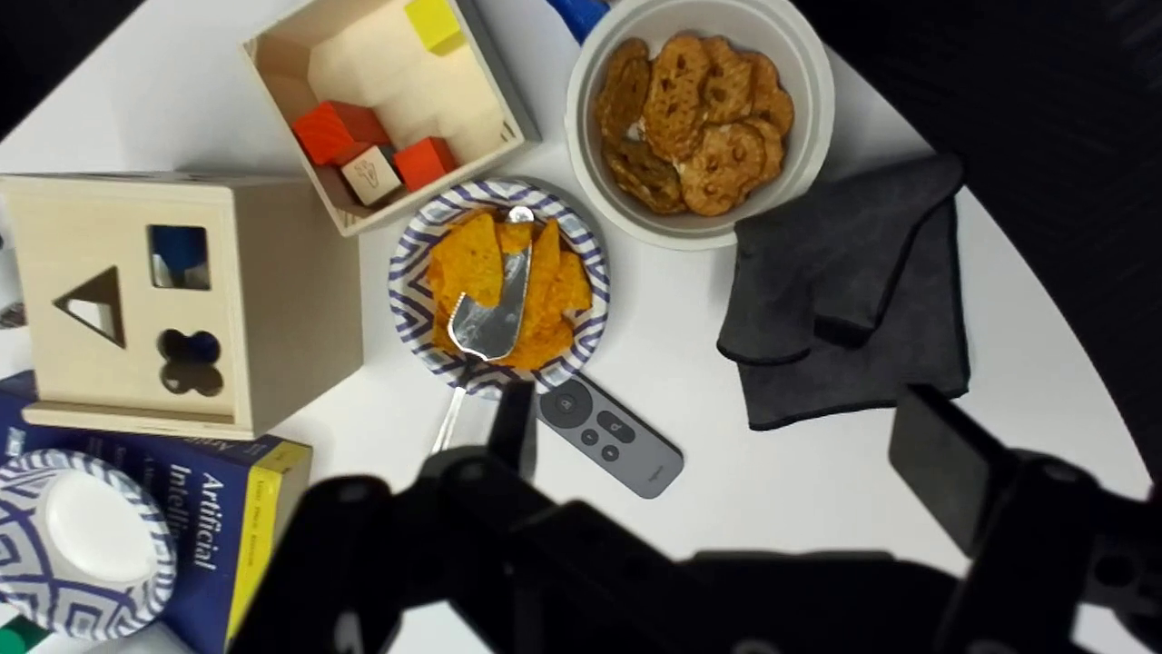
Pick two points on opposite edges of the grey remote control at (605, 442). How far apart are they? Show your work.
Real span ≈ 4.7 cm
Edges: (592, 460), (628, 411)
Apparent span = sqrt((628 - 592)^2 + (460 - 411)^2) = 61 px
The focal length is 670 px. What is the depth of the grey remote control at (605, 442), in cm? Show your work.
Distance from the camera = focal length * real span / apparent span = 670 * 4.7 / 61 = 51.6 cm
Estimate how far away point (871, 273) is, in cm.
43.6
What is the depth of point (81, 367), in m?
0.384
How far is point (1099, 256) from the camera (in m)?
1.153
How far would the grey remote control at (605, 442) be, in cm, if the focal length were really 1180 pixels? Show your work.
Distance from the camera = focal length * real span / apparent span = 1180 * 4.7 / 61 = 90.9 cm
